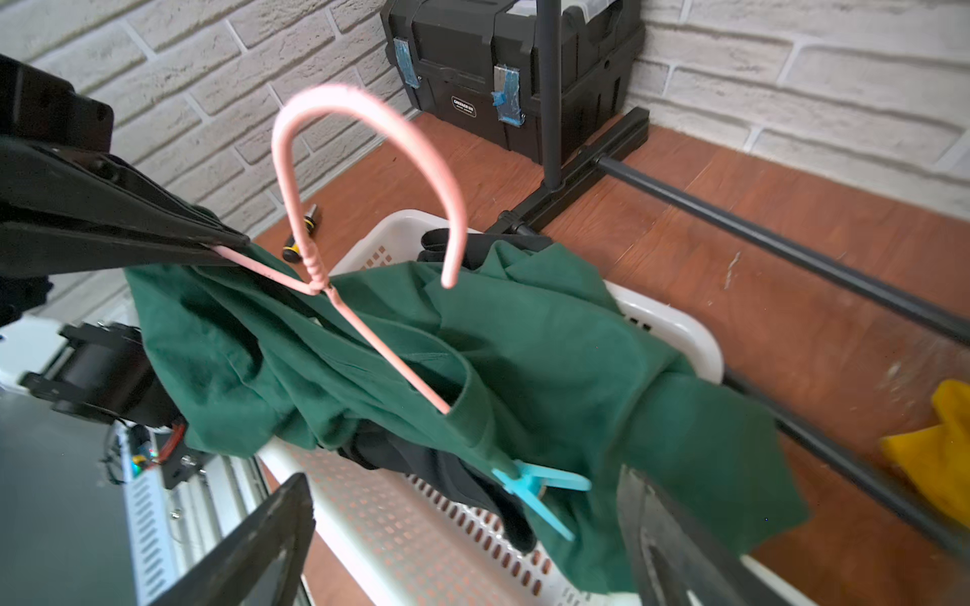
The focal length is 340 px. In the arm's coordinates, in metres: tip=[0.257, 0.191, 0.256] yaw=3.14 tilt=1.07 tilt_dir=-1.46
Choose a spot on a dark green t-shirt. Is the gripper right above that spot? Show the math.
Dark green t-shirt: at (571, 392)
Going straight down, the gripper lands at: (525, 527)
Error right in the picture ≈ 0.043 m
Error up in the picture ≈ 0.071 m
Picture right, in the arm's axes = (cos(yaw), sin(yaw)) = (cos(3.14), sin(3.14)) = (-1.000, 0.002)
Picture up, in the arm's axes = (-sin(yaw), cos(yaw)) = (-0.002, -1.000)
Move = error right * picture right + error up * picture up = 0.043 * (-1.000, 0.002) + 0.071 * (-0.002, -1.000) = (-0.043, -0.071) m
Goal = tip + move = (0.257, 0.191) + (-0.043, -0.071) = (0.214, 0.120) m
Distance to move = sqrt((-0.043)^2 + (-0.071)^2) = 0.083 m
Lined up (within 0.02 m)? 0.083 >= 0.02, so no
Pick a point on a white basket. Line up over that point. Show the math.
White basket: at (422, 550)
Going straight down, the gripper lands at: (525, 527)
Error right in the picture ≈ -0.082 m
Error up in the picture ≈ -0.014 m
Picture right, in the arm's axes = (cos(yaw), sin(yaw)) = (cos(3.14), sin(3.14)) = (-1.000, 0.002)
Picture up, in the arm's axes = (-sin(yaw), cos(yaw)) = (-0.002, -1.000)
Move = error right * picture right + error up * picture up = -0.082 * (-1.000, 0.002) + (-0.014) * (-0.002, -1.000) = (0.082, 0.014) m
Goal = tip + move = (0.257, 0.191) + (0.082, 0.014) = (0.339, 0.205) m
Distance to move = sqrt(0.082^2 + 0.014^2) = 0.083 m
Lined up before the move (within 0.02 m)? 0.083 >= 0.02, so no
